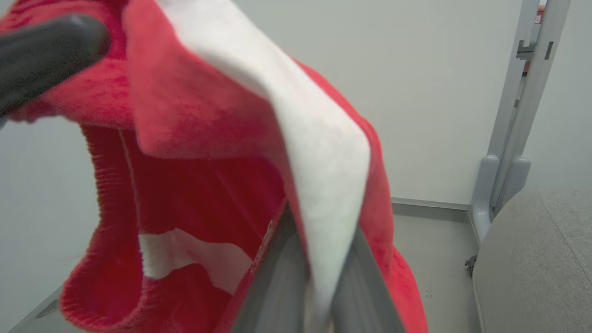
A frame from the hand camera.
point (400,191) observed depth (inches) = 29.4
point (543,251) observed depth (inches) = 11.9
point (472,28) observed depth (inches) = 20.2
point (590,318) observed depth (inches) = 8.7
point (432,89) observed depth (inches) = 23.4
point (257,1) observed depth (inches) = 24.5
